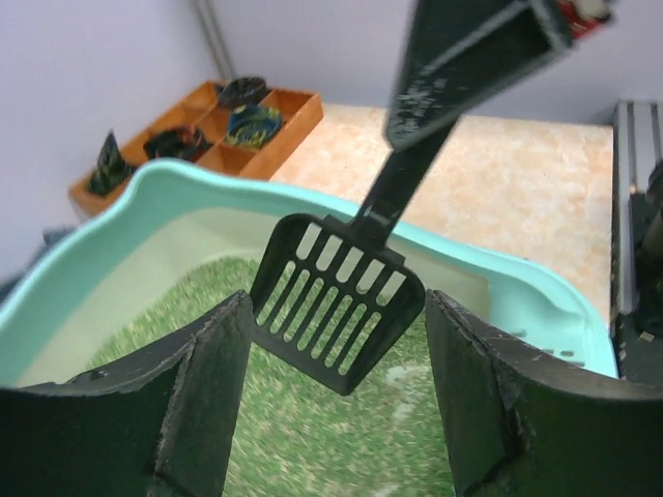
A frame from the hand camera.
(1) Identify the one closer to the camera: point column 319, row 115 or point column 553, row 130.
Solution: Point column 553, row 130
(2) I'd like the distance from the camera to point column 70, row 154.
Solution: 61.4 cm
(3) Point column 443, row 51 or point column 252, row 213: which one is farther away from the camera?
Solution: Point column 252, row 213
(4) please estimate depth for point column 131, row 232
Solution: 41.9 cm
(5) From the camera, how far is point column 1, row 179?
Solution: 53.8 cm
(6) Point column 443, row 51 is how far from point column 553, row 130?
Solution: 52.9 cm
